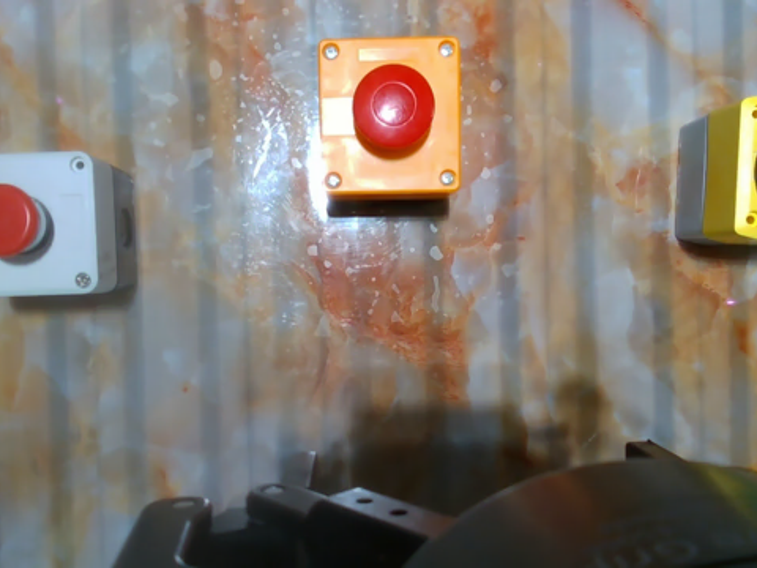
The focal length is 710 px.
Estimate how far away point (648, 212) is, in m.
0.43
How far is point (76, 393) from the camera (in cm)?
43.2
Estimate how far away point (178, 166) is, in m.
0.43
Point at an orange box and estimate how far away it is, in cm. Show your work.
Location: (369, 172)
Edge pixels: (389, 38), (389, 198)
Span in pixels = 198 − 38 = 160 px
Physical span ≈ 8.0 cm
Distance = focal length × physical span / span in pixels = 710 × 8.0 / 160 = 35.5 cm
